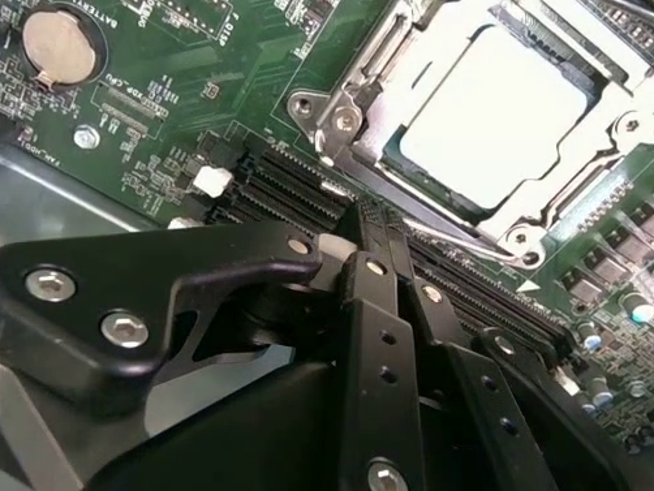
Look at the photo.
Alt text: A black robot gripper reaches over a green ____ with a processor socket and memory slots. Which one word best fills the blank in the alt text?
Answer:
motherboard
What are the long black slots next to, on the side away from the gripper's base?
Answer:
The CPU socket
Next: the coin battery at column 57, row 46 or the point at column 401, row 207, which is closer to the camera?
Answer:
the coin battery at column 57, row 46
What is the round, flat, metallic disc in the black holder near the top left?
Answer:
It is a coin cell battery.
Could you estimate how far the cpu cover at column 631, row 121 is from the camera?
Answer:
5.9 in
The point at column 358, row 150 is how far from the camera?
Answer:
6.2 in
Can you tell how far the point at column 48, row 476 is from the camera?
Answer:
2.5 in
